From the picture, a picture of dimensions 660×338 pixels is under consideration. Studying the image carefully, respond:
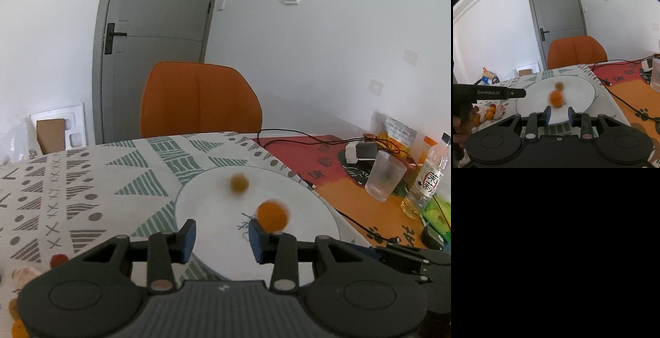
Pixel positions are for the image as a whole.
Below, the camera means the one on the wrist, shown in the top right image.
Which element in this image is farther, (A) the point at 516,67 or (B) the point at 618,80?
(A) the point at 516,67

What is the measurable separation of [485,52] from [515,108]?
195.9 cm

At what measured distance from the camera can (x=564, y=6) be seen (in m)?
1.249

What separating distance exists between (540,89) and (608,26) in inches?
41.56

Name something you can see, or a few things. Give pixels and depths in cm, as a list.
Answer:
- smaller brownish-yellow fruit (559, 85): 31.2 cm
- large white plate (582, 93): 25.4 cm

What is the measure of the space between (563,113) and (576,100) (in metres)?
0.053

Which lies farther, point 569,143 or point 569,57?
point 569,57

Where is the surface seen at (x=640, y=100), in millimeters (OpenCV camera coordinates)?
(234, 42, 203)

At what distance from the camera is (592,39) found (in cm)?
71.1

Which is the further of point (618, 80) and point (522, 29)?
point (522, 29)

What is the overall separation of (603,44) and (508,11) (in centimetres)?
170.7

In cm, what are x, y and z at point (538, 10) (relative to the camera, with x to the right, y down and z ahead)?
(-35.2, -127.9, 125.4)

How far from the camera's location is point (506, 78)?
1.604 meters

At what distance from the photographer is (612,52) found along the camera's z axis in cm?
94.7

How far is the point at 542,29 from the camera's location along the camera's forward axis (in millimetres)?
1421

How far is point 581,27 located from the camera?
145.0cm

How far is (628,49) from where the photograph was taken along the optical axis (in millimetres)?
667

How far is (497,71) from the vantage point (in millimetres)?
1678
